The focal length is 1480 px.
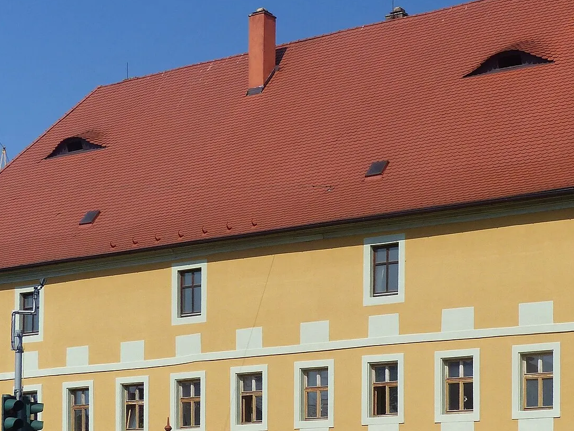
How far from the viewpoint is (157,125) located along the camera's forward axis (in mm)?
45659

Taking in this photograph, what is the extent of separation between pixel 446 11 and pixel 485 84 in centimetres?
469

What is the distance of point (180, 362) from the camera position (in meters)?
39.3

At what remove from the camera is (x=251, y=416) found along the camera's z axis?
38.0 metres

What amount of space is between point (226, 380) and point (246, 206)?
15.0ft

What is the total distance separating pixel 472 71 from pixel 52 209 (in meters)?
13.8

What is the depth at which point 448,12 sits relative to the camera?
41.6 metres

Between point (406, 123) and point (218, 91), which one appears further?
point (218, 91)

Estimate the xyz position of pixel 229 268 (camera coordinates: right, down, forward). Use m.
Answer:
(-1.48, 1.39, 38.58)

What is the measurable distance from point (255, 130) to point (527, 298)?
11.8m

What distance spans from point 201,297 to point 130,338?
2.57 m

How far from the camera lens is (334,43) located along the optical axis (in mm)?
43562

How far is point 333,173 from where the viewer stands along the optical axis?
38021 millimetres

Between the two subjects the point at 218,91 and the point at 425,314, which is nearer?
the point at 425,314

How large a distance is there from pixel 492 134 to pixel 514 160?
62.4 inches

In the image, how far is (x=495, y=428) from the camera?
3324 centimetres

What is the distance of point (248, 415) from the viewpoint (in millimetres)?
38022

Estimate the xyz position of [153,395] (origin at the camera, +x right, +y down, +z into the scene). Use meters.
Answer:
(-3.57, 4.81, 39.77)

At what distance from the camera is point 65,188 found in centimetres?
4531

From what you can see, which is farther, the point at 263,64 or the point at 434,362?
the point at 263,64

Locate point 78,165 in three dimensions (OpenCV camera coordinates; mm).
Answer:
(-6402, -1537, 46067)
